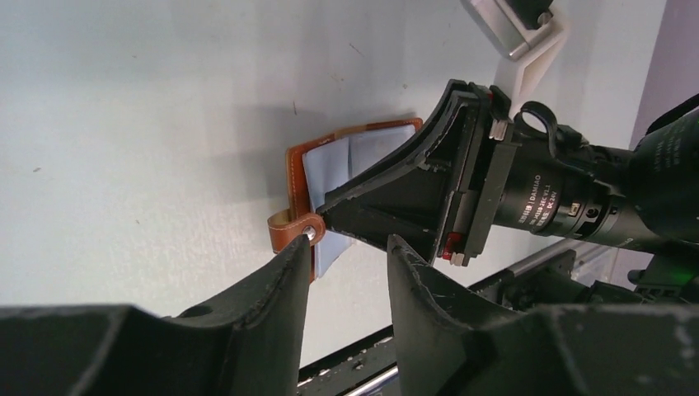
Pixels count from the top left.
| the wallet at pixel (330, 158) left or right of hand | left |
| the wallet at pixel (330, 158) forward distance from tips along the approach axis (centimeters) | 11.1 |
